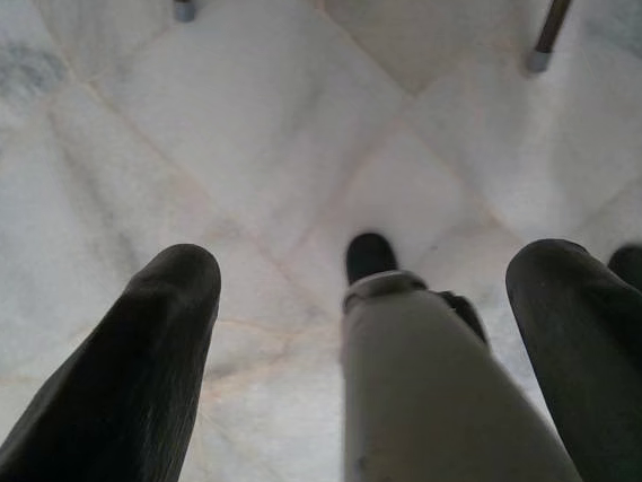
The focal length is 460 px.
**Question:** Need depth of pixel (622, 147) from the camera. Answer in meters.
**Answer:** About 0.561 m

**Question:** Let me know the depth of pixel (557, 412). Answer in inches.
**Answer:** About 3.3 in

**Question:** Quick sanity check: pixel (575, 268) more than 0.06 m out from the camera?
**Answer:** Yes

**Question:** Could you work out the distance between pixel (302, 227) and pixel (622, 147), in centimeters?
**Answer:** About 41.5 cm

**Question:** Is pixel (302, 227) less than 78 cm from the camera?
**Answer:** Yes

